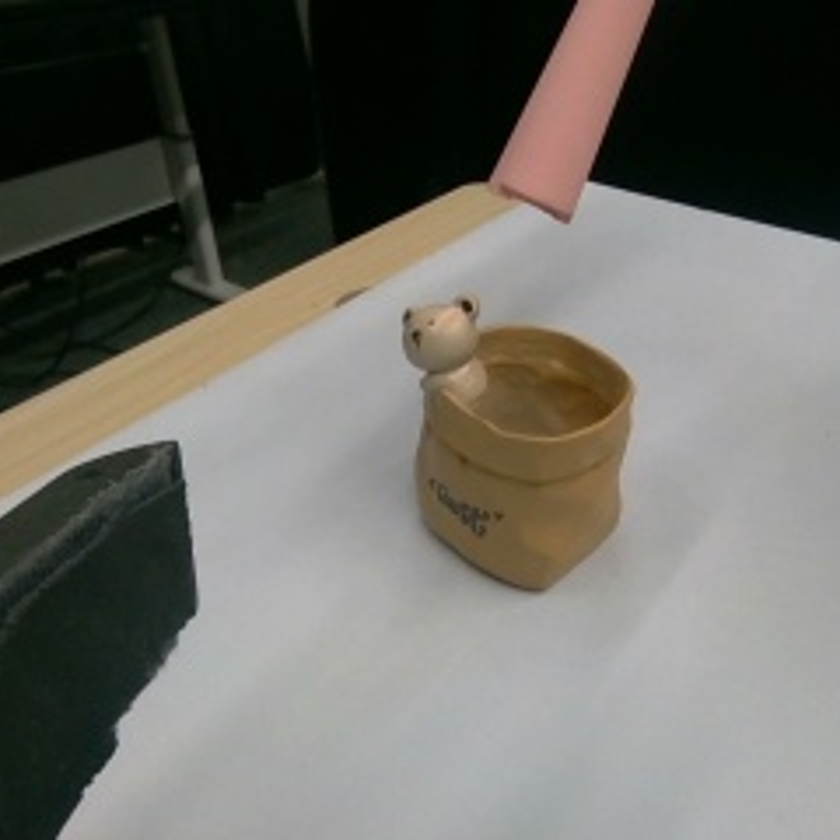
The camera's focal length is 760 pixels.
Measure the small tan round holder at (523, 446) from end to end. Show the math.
Real span ≈ 10.0 cm
Edges: (506, 579), (537, 329)
Span in pixels = √((537 - 506)² + (579 - 329)²) = 252 px
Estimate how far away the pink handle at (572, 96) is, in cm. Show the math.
Real span ≈ 2.5 cm
Edges: (540, 84), (611, 112)
Span in pixels = √((611 - 540)² + (112 - 84)²) = 76 px
Distance from the camera = focal length · real span / span in pixels = 760 · 2.5 / 76 = 25.0 cm
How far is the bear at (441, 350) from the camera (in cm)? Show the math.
Real span ≈ 2.3 cm
Edges: (407, 354), (474, 347)
Span in pixels = √((474 - 407)² + (354 - 347)²) = 67 px
Distance from the camera = focal length · real span / span in pixels = 760 · 2.3 / 67 = 26.1 cm
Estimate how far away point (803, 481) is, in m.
0.355
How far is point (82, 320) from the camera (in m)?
1.806
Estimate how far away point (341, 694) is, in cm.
26.3
